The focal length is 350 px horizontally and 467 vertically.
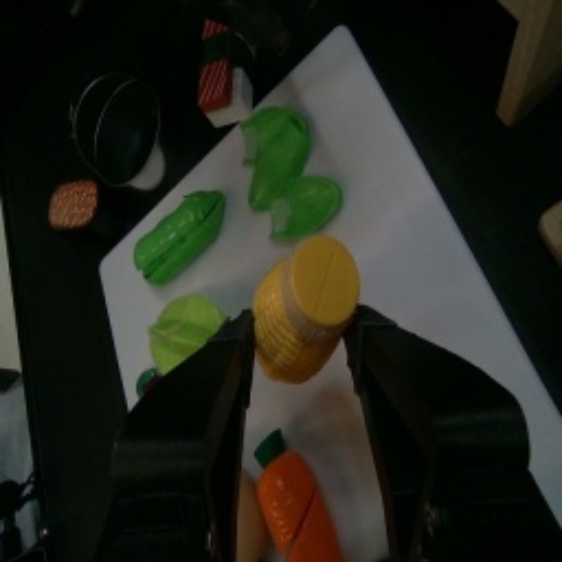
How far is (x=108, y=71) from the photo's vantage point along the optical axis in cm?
37.9

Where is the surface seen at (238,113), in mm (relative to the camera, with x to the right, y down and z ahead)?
(-36, -99, 274)

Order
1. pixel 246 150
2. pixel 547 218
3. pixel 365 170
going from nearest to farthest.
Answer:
pixel 547 218, pixel 365 170, pixel 246 150

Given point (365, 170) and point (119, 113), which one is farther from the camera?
point (119, 113)

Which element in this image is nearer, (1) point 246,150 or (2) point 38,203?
(1) point 246,150

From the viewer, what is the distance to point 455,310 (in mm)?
202

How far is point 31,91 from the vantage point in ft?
1.457

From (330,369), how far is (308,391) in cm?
1.8

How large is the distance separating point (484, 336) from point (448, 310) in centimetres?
2.1

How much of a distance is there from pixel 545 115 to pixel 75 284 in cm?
39.6

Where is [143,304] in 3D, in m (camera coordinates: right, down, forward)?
(-0.121, 0.016, 0.299)

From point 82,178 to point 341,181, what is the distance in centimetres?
28.6

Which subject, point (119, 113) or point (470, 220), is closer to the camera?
point (470, 220)

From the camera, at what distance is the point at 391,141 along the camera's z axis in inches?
9.22

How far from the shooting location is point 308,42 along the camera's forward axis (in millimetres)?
277

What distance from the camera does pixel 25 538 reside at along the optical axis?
310mm

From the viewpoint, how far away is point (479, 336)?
0.639 ft

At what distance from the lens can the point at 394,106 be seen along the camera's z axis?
0.785ft

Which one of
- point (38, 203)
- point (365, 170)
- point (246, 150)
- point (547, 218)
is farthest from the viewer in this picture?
point (38, 203)

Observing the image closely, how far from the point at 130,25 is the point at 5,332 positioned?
0.949 ft

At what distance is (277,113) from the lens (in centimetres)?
25.7

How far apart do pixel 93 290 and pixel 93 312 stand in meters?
0.016

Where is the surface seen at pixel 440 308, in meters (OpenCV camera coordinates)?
(0.094, 0.013, 0.205)
